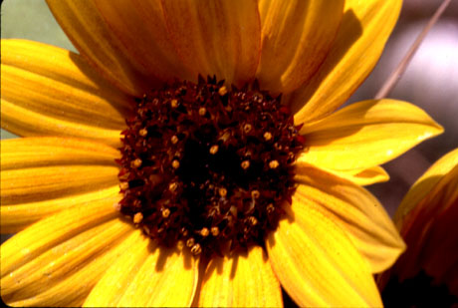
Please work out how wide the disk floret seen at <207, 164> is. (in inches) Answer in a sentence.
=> My estimate is 1.1 inches.
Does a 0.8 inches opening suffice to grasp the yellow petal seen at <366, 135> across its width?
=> Yes.
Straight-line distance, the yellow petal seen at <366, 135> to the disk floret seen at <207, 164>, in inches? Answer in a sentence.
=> It comes to 1.1 inches.
